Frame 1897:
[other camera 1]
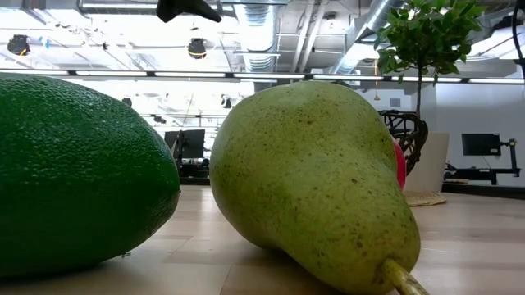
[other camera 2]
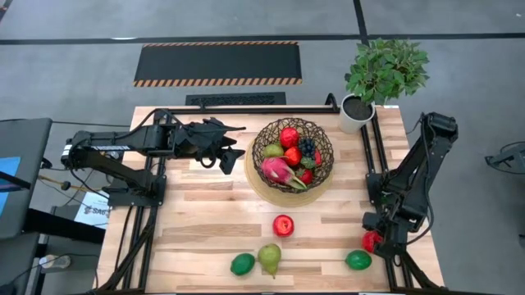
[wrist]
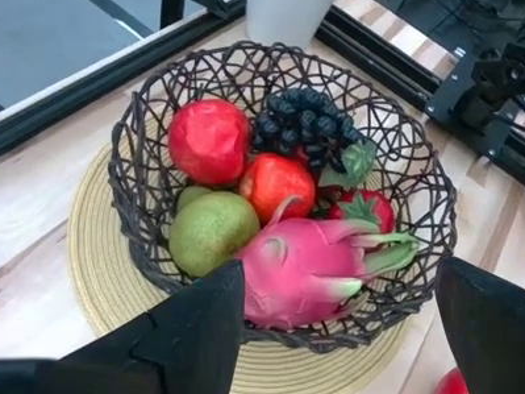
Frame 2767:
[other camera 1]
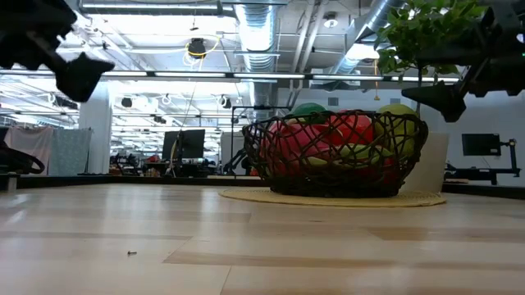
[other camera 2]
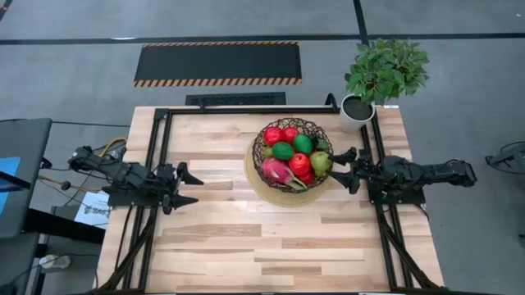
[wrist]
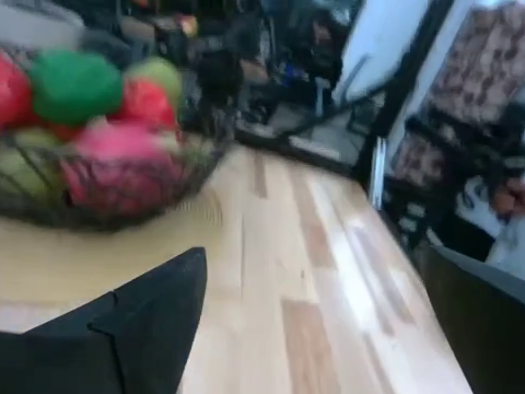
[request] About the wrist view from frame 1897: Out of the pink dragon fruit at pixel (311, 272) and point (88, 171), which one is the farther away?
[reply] point (88, 171)
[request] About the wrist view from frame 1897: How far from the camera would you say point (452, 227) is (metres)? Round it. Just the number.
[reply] 0.37
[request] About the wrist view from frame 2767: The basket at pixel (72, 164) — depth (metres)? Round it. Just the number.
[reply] 0.30
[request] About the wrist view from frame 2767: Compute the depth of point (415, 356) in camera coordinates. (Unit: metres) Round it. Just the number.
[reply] 0.37
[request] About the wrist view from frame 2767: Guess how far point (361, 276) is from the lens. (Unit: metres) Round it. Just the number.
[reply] 0.47
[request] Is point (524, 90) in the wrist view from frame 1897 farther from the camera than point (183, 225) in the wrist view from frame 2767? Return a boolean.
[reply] true
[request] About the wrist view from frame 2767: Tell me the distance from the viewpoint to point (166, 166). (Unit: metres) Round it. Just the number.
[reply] 0.33
